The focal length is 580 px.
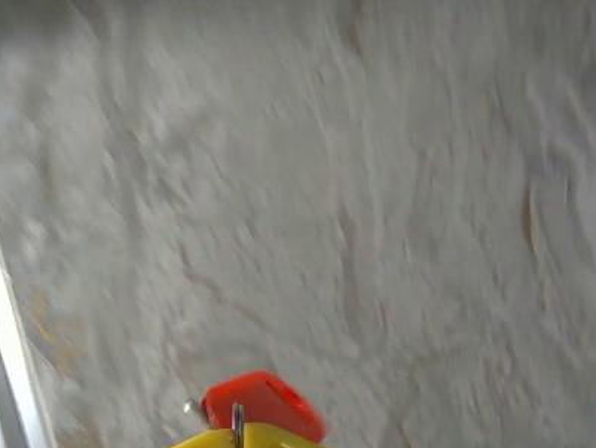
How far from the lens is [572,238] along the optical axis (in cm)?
18.5

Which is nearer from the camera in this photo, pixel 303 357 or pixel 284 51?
pixel 303 357

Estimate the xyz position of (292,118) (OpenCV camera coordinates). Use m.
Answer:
(-0.003, -0.039, 0.219)

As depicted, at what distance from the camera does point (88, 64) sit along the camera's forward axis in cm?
24.9

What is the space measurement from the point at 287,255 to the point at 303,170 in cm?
3.2

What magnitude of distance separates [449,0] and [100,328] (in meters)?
0.18

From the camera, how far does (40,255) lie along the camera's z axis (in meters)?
0.23

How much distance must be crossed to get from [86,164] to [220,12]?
84 mm

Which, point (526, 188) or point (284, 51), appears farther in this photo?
point (284, 51)

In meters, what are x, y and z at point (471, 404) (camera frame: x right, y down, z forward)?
(0.051, 0.054, 0.177)

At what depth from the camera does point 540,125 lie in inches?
7.78

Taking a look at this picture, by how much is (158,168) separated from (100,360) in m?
0.08

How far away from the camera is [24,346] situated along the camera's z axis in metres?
0.22

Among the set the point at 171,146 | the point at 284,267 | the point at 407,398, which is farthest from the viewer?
the point at 171,146

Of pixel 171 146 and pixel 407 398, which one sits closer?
pixel 407 398

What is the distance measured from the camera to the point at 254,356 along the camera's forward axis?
195 millimetres

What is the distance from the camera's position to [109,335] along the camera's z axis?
0.686ft

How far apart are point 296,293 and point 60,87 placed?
0.474ft

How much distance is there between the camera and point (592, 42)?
0.663ft

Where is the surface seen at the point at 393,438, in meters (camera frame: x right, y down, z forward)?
(0.029, 0.065, 0.179)

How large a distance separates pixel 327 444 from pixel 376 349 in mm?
34

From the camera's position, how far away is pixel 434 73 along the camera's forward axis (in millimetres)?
211

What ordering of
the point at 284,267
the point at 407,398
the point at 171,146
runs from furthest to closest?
1. the point at 171,146
2. the point at 284,267
3. the point at 407,398
